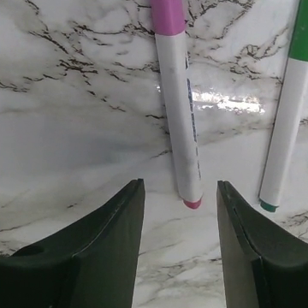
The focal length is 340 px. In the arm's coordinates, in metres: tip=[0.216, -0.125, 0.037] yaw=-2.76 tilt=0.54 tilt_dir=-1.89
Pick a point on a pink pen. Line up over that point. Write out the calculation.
Pink pen: at (176, 109)
Spot straight below the gripper: (162, 160)
Offset right in the picture ≈ 0.007 m
Offset up in the picture ≈ 0.027 m
Picture right, in the arm's axes = (cos(yaw), sin(yaw)) = (cos(-2.76), sin(-2.76)) = (-0.928, -0.372)
Picture up, in the arm's axes = (-sin(yaw), cos(yaw)) = (0.372, -0.928)
Move = offset right * picture right + offset up * picture up = 0.007 * (-0.928, -0.372) + 0.027 * (0.372, -0.928) = (0.004, -0.028) m
Target = tip + move = (0.216, -0.125) + (0.004, -0.028) = (0.220, -0.153) m
Length of the move = sqrt(0.004^2 + (-0.028)^2) = 0.028 m
Lined up before the move (within 0.02 m)? 0.028 >= 0.02, so no
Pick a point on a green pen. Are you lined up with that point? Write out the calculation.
Green pen: at (288, 127)
Spot straight below the gripper: (162, 160)
Offset right in the picture ≈ 0.068 m
Offset up in the picture ≈ 0.011 m
Picture right, in the arm's axes = (cos(yaw), sin(yaw)) = (cos(-2.76), sin(-2.76)) = (-0.928, -0.372)
Picture up, in the arm's axes = (-sin(yaw), cos(yaw)) = (0.372, -0.928)
Move = offset right * picture right + offset up * picture up = 0.068 * (-0.928, -0.372) + 0.011 * (0.372, -0.928) = (-0.059, -0.036) m
Target = tip + move = (0.216, -0.125) + (-0.059, -0.036) = (0.157, -0.161) m
Length of the move = sqrt((-0.059)^2 + (-0.036)^2) = 0.069 m
Lined up (within 0.02 m)? 0.069 >= 0.02, so no
